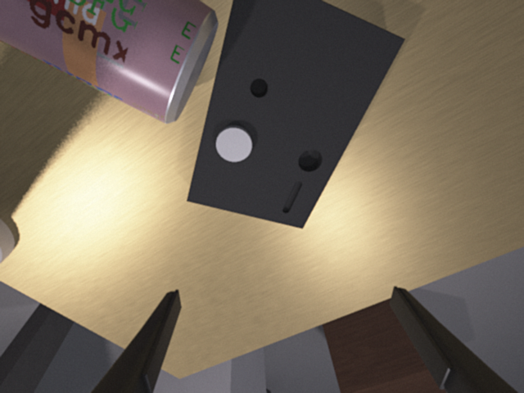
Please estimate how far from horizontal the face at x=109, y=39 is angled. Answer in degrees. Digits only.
0
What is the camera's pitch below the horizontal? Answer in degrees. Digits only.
57
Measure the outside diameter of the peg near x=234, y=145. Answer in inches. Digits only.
1
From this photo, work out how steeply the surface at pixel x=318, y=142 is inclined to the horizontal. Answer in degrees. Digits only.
0
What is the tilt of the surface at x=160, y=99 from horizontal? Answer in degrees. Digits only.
23
